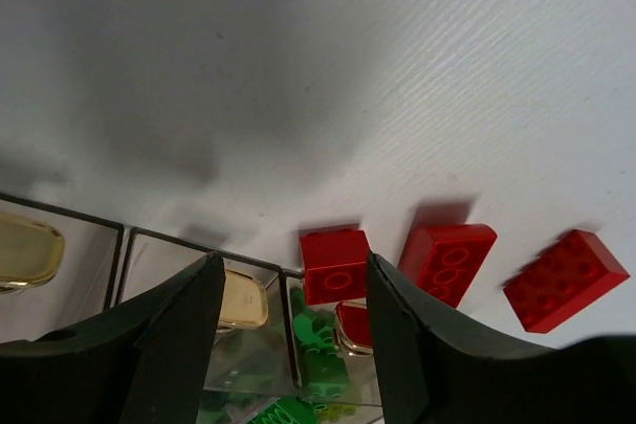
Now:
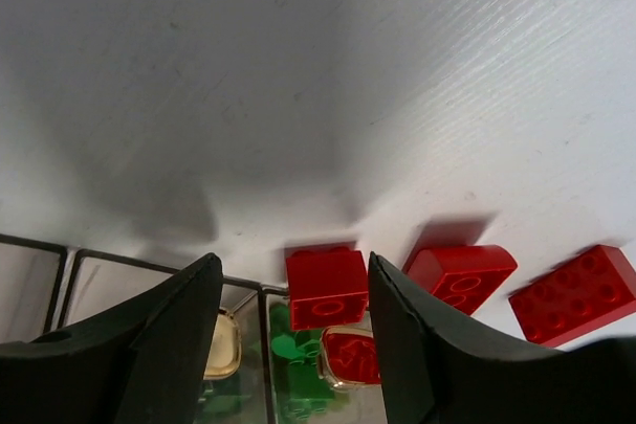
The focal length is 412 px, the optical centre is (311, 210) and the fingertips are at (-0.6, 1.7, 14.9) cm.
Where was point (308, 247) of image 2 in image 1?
[319, 228]
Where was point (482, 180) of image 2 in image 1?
[461, 163]
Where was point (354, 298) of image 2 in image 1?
[360, 271]
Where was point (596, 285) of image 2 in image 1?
[576, 264]
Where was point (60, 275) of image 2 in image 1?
[118, 251]
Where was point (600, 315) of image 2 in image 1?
[583, 291]
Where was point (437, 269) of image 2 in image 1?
[430, 244]
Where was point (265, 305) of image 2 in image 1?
[286, 287]
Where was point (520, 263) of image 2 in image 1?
[500, 236]
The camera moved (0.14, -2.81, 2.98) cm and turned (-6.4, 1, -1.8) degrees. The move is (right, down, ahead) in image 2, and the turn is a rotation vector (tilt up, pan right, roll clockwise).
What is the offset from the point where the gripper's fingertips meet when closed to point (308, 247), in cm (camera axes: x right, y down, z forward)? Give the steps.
Match in image 1: (319, 228)
Lens distortion: small
With the camera's turn undone = (319, 228) rotated by (6.4, -1, 1.8) degrees = (312, 182)
Disparity in y = 182 - 247 = -65 px
Pixels from centre = 182 - 210 = -28 px
Depth = (focal length * move down - pixels from centre * move ahead) / disparity = (412 * (-2.81) - (-28) * 2.98) / (-65) = (-1157.72 - (-83.44)) / (-65) = -1074.28 / (-65) = 16.5 cm
Right of the camera = (x - centre x) * depth / focal length = (308 - 311) * 16.5 / 412 = -0.1 cm
Down from the camera = (y - centre y) * depth / focal length = (247 - 210) * 16.5 / 412 = 1.5 cm
From the fingertips = (right, down, depth) - fingertips = (-0.1, 1.5, 16.5) - (-0.6, 1.7, 14.9) = (0.5, -0.2, 1.6) cm
Between the fingers? maybe
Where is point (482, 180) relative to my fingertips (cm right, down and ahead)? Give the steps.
Match in image 1: (461, 163)
Lens distortion: small
With the camera's turn undone = (461, 163) rotated by (6.4, -1, 1.8) degrees = (458, 121)
Disparity in y = 121 - 180 = -59 px
Pixels from centre = 121 - 210 = -89 px
Depth = (focal length * move down - pixels from centre * move ahead) / disparity = (412 * (-2.81) - (-89) * 2.98) / (-59) = (-1157.72 - (-265.22)) / (-59) = -892.5 / (-59) = 15.1 cm
Right of the camera = (x - centre x) * depth / focal length = (482 - 311) * 15.1 / 412 = 6.3 cm
Down from the camera = (y - centre y) * depth / focal length = (180 - 210) * 15.1 / 412 = -1.1 cm
From the fingertips = (right, down, depth) - fingertips = (6.3, -1.1, 15.1) - (-0.6, 1.7, 14.9) = (6.9, -2.8, 0.2) cm
Between the fingers? no
